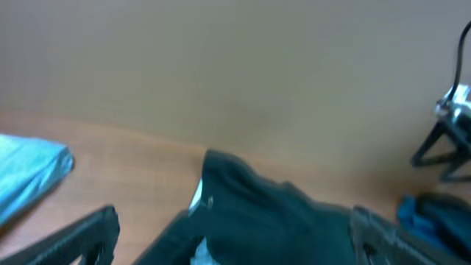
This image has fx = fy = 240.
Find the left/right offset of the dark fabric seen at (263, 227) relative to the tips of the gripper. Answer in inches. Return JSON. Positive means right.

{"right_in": 2.1}

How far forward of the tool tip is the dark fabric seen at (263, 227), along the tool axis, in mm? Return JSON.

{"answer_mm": 267}

